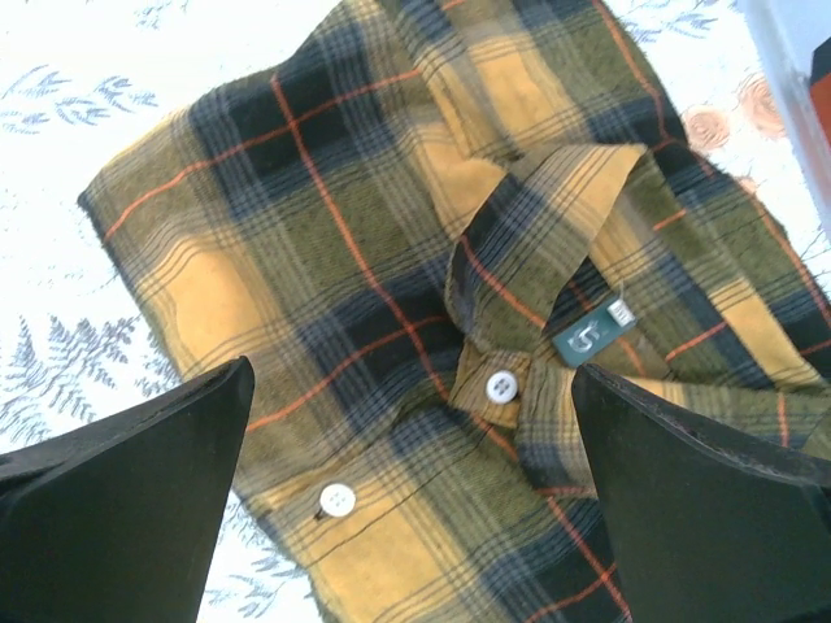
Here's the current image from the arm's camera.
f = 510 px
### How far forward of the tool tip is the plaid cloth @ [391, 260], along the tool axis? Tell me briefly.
I'd say 2.6 inches.

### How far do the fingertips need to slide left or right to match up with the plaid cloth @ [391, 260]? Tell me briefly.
Maybe 0.4 inches to the left.

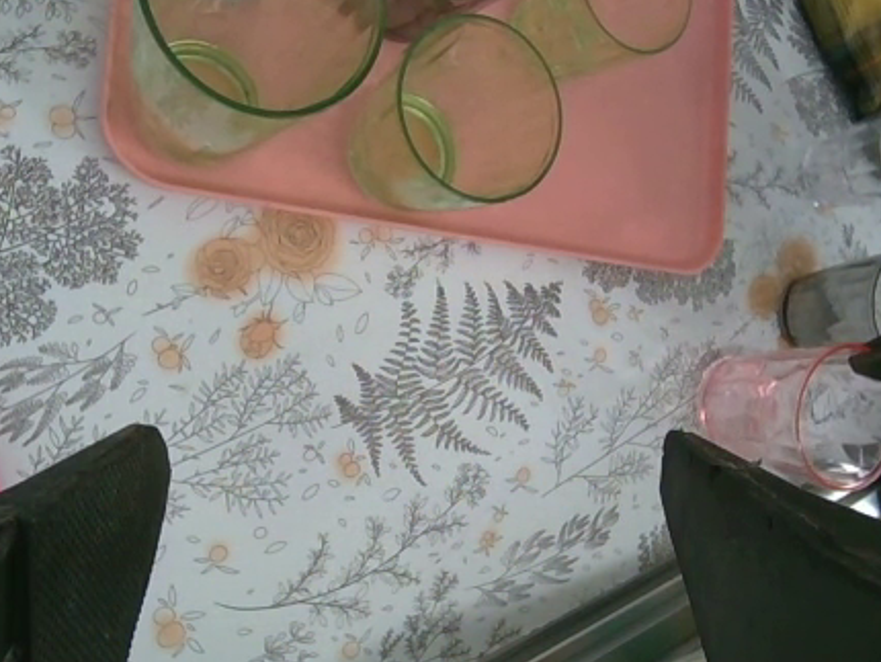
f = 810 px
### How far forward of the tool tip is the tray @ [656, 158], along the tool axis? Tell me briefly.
I'd say 13.3 inches.

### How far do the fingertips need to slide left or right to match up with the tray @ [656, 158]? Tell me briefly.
Maybe 6.1 inches to the right.

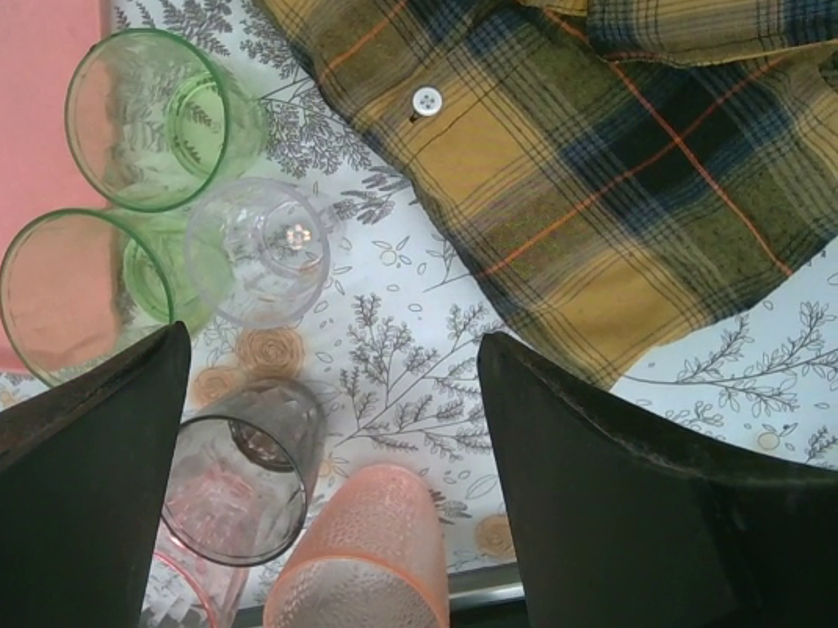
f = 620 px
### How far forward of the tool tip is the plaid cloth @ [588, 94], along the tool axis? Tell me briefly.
I'd say 5.2 inches.

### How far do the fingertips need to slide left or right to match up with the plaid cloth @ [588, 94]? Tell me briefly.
Maybe 4.0 inches to the right.

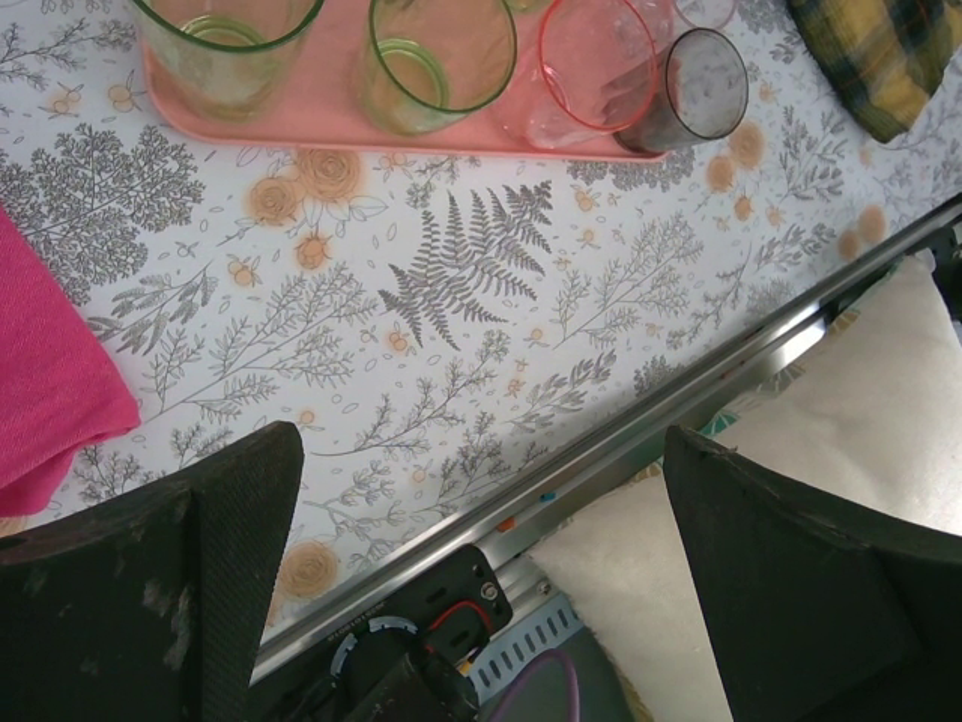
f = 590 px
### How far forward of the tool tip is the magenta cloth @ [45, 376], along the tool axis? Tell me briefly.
I'd say 4.3 inches.

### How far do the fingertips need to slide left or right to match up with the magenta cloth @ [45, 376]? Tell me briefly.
Maybe 9.1 inches to the left.

